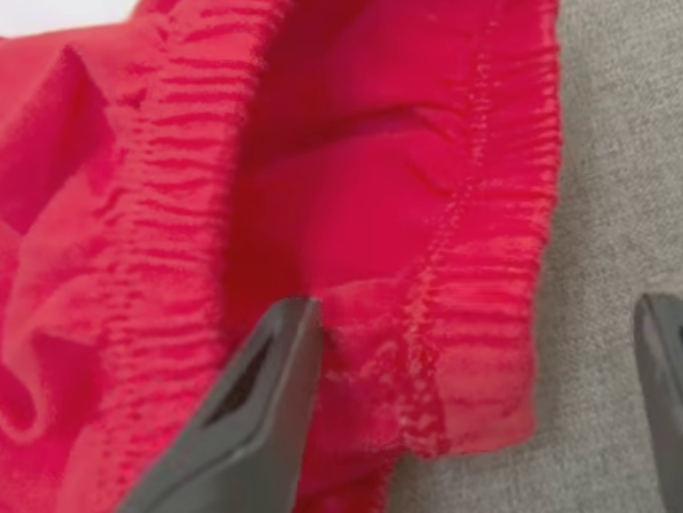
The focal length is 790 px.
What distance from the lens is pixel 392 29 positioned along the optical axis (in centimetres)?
12.7

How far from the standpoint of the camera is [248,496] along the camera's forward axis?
0.273ft

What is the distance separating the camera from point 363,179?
12.5 centimetres

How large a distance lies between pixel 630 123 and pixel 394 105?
45 mm

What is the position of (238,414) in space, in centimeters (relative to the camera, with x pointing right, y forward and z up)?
(-1.1, 8.8, -1.7)

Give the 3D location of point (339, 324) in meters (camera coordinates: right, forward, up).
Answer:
(0.000, 0.110, -0.009)

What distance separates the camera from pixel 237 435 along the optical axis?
0.085 m

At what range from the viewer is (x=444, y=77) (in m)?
0.124

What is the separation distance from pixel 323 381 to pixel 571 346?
4.0 cm

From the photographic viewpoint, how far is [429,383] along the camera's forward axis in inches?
4.24

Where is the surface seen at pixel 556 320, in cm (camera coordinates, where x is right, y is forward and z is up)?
(3.5, 12.4, -1.1)

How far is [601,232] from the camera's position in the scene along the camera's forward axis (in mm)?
129

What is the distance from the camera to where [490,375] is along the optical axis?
10.5 centimetres

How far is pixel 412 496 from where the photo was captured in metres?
0.122

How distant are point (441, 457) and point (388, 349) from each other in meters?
0.019
